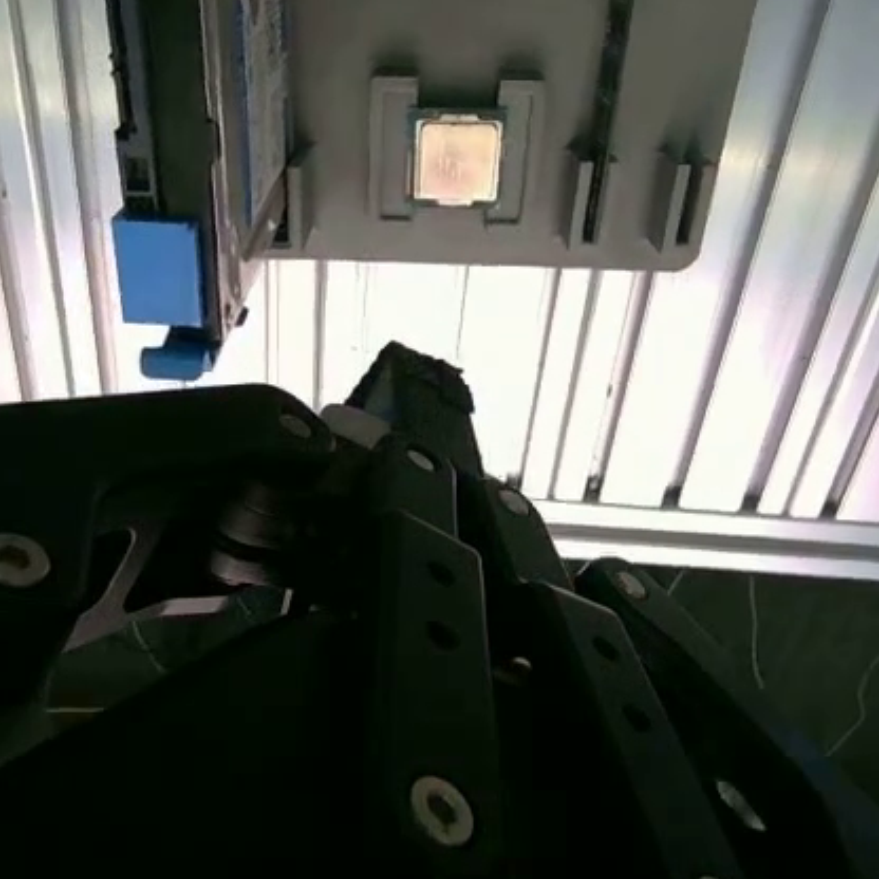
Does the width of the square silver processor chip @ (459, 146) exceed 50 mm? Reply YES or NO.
NO.
